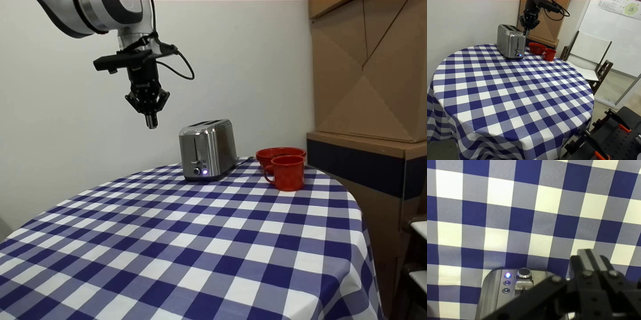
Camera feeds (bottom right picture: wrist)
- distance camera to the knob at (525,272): 0.369 metres.
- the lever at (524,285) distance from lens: 0.353 metres.
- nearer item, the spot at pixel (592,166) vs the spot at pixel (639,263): The spot at pixel (592,166).
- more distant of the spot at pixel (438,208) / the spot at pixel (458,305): The spot at pixel (458,305).
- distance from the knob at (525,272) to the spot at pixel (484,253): 0.090 metres.
